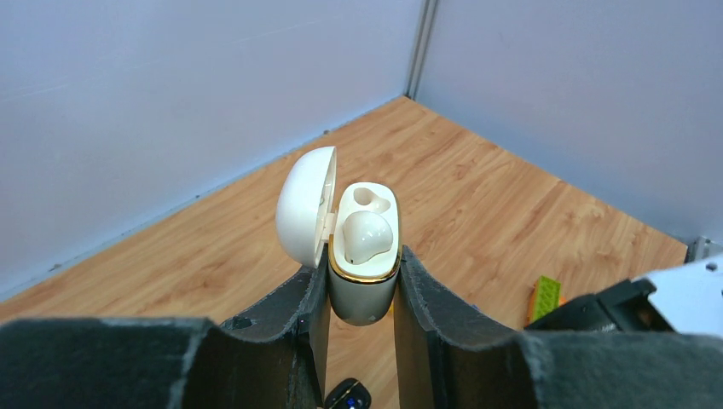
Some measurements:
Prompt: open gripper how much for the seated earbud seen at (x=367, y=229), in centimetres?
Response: 1.5

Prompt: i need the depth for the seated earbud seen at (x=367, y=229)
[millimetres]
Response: 109

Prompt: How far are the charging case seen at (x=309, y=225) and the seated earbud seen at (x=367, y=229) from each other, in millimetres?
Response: 18

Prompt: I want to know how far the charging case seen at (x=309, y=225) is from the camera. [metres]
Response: 0.101

